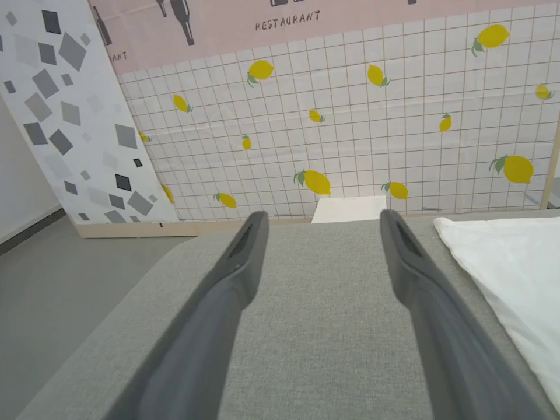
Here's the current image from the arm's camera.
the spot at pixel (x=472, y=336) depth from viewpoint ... 6.0 cm
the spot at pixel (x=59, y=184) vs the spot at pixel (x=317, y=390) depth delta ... 107.3 cm
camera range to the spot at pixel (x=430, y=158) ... 81.5 cm
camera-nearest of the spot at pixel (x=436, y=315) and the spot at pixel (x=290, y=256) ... the spot at pixel (x=436, y=315)
